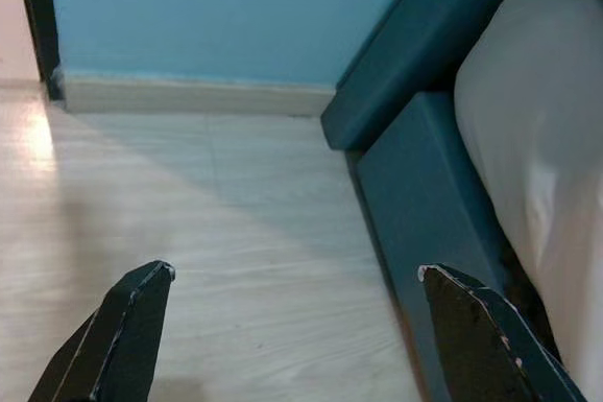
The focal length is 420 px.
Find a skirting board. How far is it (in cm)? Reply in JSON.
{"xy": [88, 94], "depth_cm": 65.2}
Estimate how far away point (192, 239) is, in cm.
65.5
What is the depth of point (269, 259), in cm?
68.8
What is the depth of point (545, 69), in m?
0.433
